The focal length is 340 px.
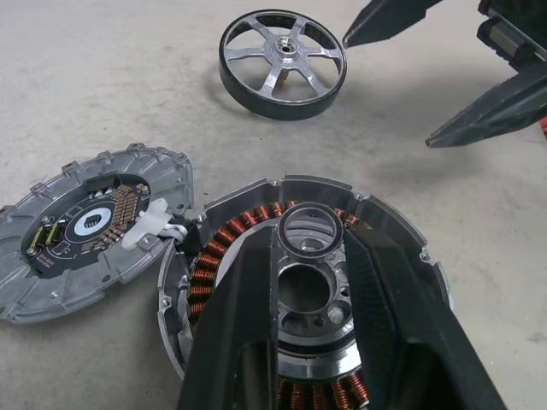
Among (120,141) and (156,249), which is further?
(120,141)

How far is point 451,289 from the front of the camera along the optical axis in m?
0.135

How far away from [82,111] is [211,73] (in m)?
0.087

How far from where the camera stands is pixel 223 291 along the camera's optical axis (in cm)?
7.0

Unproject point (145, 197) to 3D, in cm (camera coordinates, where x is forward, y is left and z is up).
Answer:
(13.6, 5.1, 0.4)

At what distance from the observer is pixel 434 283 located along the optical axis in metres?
0.108

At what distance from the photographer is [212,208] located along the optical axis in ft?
0.405

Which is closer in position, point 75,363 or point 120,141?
point 75,363

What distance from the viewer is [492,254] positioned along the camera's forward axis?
0.483 feet

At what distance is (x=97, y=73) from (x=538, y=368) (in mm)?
284

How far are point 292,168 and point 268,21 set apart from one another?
0.109 m

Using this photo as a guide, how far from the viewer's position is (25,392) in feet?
0.336

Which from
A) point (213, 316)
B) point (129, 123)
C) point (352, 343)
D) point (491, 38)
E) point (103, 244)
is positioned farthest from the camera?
point (129, 123)

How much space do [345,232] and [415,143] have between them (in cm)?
12.0

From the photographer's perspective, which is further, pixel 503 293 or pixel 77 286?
pixel 503 293

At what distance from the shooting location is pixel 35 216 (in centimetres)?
13.5

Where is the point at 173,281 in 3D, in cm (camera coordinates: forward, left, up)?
(10.6, 3.1, -2.3)

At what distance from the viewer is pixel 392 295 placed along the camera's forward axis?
63 millimetres

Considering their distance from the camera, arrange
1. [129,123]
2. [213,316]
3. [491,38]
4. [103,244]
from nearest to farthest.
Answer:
[213,316] < [103,244] < [491,38] < [129,123]

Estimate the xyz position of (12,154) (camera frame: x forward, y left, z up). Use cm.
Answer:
(17.5, 13.6, 2.8)

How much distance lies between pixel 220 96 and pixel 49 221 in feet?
0.415

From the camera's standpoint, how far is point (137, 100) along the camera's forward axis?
21.1cm
